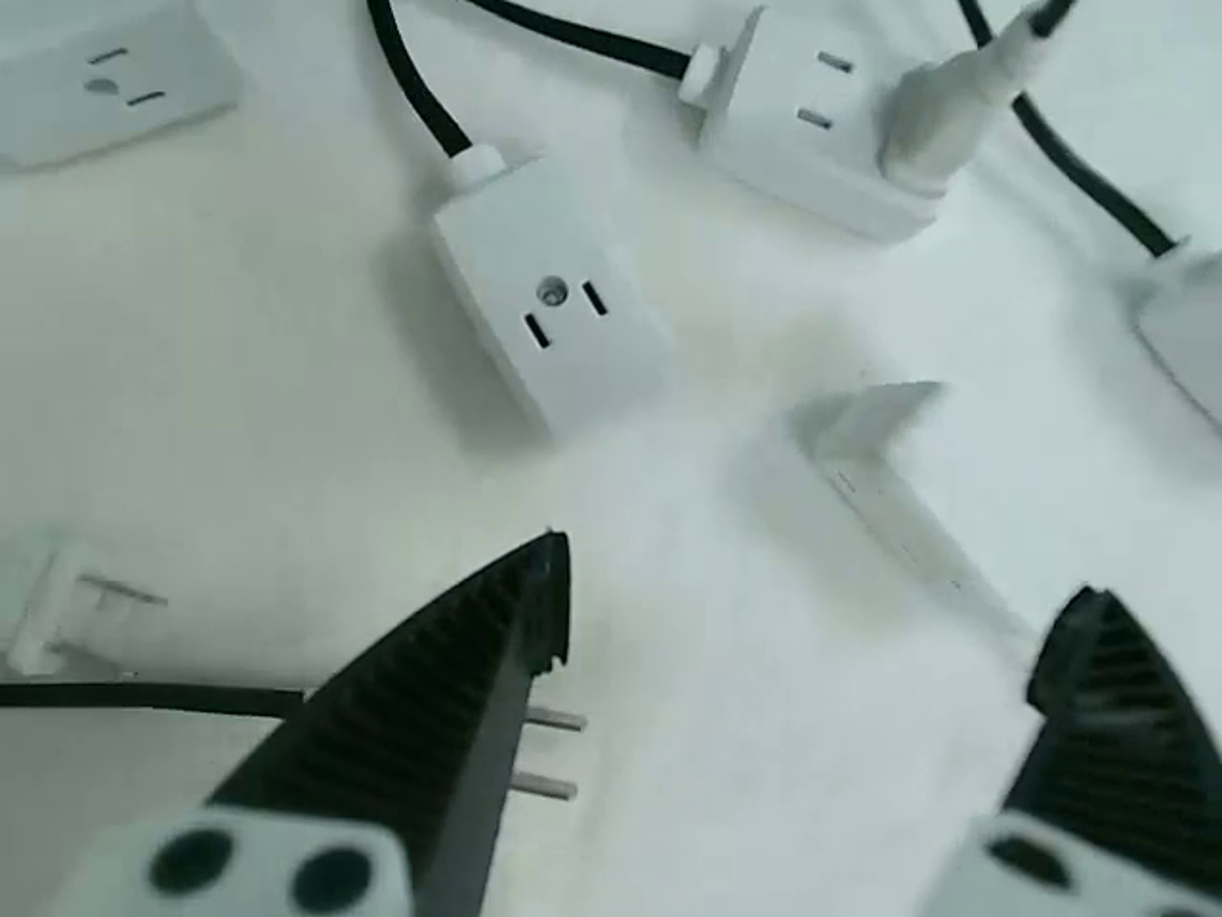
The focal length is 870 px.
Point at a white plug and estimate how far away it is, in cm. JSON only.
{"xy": [946, 96], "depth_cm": 15.4}
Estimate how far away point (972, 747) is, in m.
0.174
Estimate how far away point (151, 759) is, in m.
0.162
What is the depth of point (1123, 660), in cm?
10.1
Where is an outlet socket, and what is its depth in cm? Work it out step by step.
Location: (552, 316)
Edge pixels: (478, 184), (619, 413)
Apparent size = √((619 − 478)² + (413 − 184)²) = 269 px
Real size ≈ 5.0 cm
Depth = focal length × real size / apparent size = 870 × 5.0 / 269 = 16.2 cm
